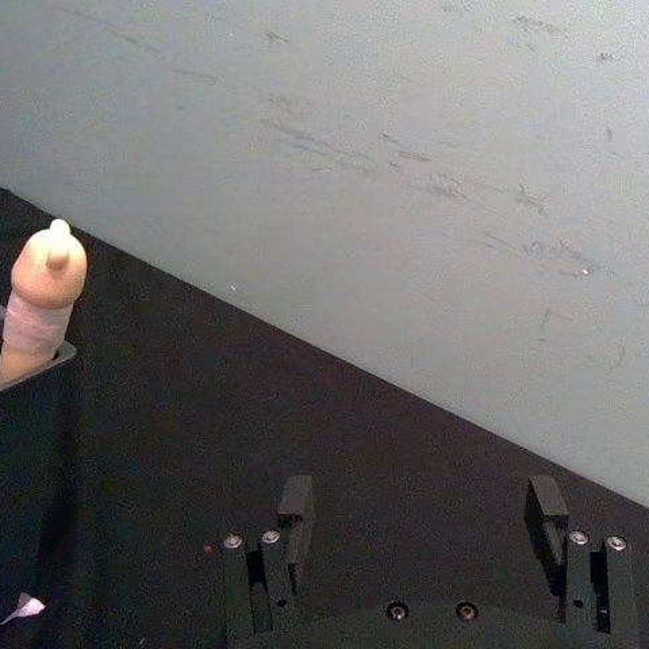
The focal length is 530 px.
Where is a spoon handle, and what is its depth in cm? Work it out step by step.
Position in the image: (41, 304)
Edges: (33, 369), (57, 219)
Apparent span = √((57 − 33)² + (369 − 219)²) = 152 px
Real span ≈ 4.6 cm
Depth = focal length × real span / apparent span = 530 × 4.6 / 152 = 16.0 cm
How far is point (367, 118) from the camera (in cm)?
39.3
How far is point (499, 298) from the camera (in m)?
0.41
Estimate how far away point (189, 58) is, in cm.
41.5
